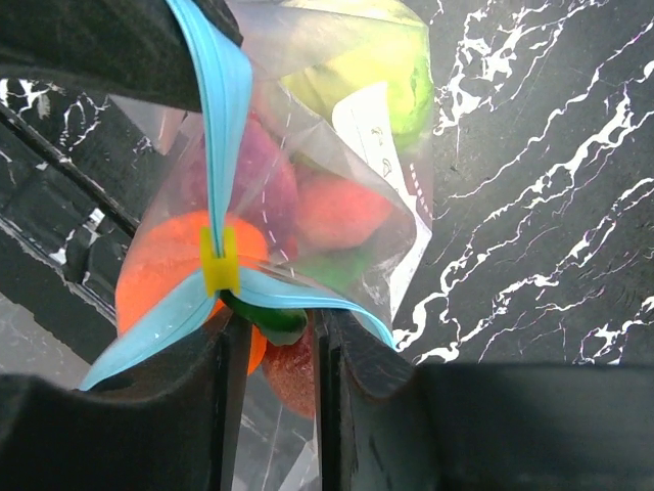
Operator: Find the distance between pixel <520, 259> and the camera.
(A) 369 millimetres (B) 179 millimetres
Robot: (A)
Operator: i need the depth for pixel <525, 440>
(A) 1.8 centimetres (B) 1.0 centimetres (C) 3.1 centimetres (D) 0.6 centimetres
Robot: (C)
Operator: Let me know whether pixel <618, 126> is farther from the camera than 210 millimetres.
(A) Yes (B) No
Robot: (A)
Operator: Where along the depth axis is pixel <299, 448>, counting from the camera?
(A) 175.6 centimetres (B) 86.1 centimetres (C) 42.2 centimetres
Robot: (C)
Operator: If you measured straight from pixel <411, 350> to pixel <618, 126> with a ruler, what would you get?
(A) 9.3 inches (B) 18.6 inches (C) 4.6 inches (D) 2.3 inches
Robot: (A)
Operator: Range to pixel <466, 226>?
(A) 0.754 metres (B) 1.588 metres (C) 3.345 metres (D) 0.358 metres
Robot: (D)
